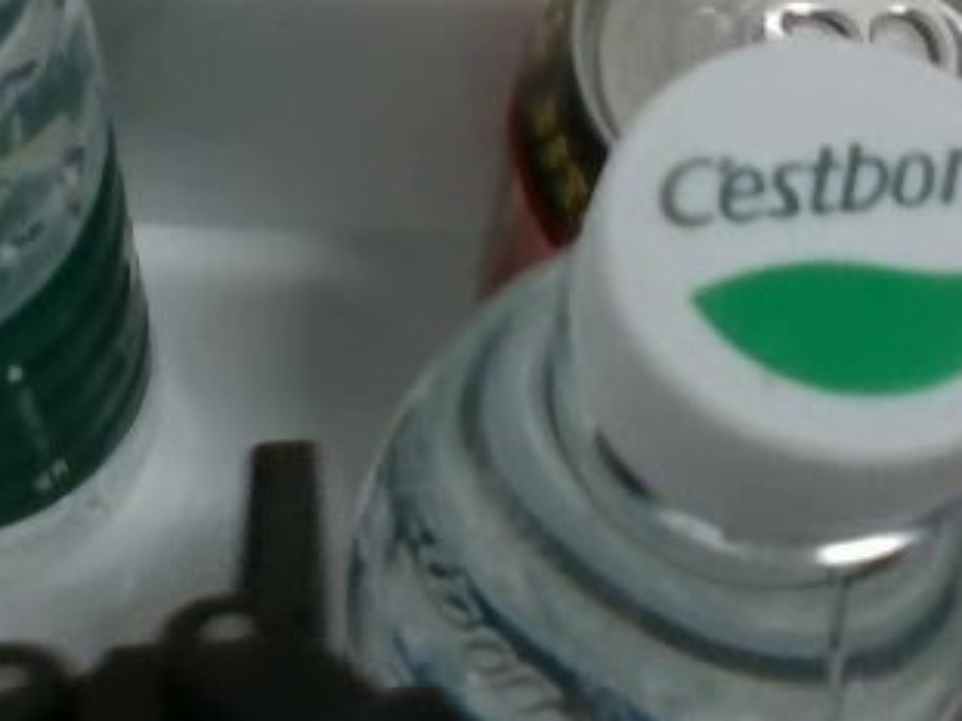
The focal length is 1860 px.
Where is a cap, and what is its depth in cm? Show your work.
Location: (827, 261)
Endpoints: (708, 517), (933, 68)
Apparent size = √((933 − 708)² + (517 − 68)²) = 502 px
Actual size ≈ 3.4 cm
Depth = focal length × actual size / apparent size = 1860 × 3.4 / 502 = 12.6 cm
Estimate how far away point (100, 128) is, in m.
0.23
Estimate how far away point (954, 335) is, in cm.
11.8
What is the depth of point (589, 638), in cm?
15.2
